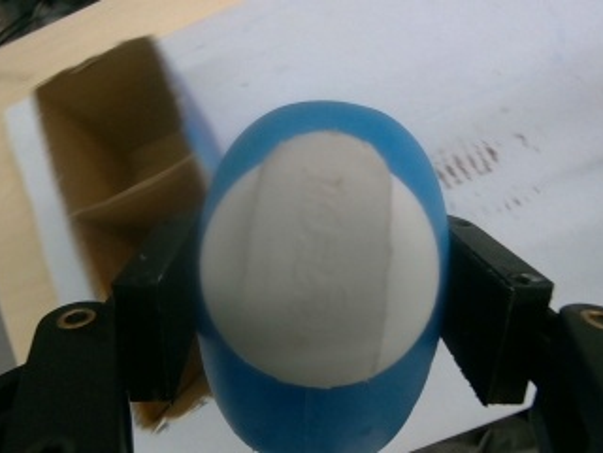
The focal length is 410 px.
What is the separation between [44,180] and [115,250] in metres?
0.224

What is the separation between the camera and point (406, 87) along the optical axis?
43.8cm

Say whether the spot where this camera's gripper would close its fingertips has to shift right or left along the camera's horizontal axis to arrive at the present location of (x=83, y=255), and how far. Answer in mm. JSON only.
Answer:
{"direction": "left", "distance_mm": 148}

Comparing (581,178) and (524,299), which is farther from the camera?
(581,178)

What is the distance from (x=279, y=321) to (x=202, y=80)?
1.404 ft

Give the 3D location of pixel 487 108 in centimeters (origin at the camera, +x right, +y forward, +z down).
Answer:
(18.9, 43.3, -12.1)

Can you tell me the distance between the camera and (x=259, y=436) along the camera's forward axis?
3.37 inches

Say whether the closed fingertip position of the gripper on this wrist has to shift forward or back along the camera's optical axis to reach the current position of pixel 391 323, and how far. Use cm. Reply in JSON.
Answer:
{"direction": "back", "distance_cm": 4.0}

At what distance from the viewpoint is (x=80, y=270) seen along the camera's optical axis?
43.8cm

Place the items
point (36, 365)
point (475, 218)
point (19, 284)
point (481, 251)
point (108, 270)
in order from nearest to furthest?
point (36, 365) → point (481, 251) → point (108, 270) → point (475, 218) → point (19, 284)

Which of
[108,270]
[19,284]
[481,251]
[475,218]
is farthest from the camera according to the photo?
[19,284]

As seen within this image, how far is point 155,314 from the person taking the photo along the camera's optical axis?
7.1 centimetres

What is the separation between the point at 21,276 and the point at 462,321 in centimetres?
51.1

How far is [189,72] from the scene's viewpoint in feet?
1.468

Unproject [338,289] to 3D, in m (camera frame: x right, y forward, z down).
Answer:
(0.006, 0.071, 0.011)

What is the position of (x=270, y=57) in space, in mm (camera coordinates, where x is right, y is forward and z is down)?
(-35, 446, -185)

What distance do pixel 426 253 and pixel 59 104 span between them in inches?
13.29

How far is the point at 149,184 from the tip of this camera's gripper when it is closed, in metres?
0.188

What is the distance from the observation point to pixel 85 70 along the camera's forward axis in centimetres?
29.3

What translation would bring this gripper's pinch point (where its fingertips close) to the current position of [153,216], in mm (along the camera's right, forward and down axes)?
(-118, 202, -16)

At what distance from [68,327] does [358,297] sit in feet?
0.163

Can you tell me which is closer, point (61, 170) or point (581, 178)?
point (61, 170)

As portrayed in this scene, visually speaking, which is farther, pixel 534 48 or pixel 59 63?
pixel 59 63

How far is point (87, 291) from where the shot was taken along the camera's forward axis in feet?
1.426

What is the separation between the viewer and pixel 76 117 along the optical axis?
33.7 cm

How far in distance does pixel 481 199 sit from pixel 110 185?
35.9 cm

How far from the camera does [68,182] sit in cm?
28.5
